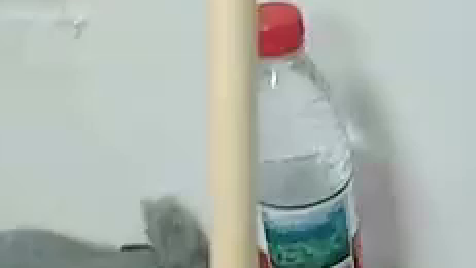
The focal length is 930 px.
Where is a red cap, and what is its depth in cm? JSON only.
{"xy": [281, 29], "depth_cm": 45.8}
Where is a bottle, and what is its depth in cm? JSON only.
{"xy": [308, 236], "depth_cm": 50.6}
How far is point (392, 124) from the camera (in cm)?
55.9
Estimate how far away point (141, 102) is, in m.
0.606
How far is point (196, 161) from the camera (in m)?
0.620
